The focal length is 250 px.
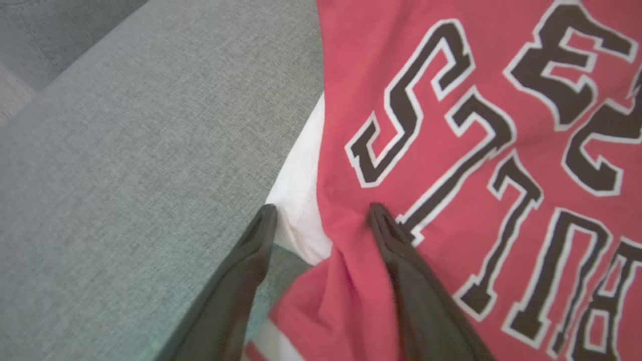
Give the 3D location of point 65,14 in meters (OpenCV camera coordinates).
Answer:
(-0.254, -0.177, 0.222)

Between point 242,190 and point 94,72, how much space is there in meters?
0.122

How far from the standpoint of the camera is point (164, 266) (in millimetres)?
105

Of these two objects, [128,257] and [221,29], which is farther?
[221,29]

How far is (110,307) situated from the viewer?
4.00 inches

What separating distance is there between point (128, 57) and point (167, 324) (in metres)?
0.147

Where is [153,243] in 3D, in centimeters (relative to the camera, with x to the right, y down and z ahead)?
(-7.5, 2.3, 10.8)

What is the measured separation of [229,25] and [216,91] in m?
0.045

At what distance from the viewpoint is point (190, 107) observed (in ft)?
0.408

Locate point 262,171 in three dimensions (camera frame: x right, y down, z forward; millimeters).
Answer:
(-27, -9, 114)

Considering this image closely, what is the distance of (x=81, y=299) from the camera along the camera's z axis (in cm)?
10.3

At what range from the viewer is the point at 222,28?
137 millimetres

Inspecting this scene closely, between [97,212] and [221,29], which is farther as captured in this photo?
[221,29]

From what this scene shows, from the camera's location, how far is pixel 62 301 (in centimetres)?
10.3

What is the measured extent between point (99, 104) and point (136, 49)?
0.128ft

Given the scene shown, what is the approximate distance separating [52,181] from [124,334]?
0.287 ft

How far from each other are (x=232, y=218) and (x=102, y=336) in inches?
2.90

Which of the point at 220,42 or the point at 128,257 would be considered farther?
the point at 220,42

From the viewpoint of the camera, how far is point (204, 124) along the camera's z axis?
4.78 inches

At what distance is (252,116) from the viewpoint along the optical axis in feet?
0.398

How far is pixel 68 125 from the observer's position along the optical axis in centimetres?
12.8
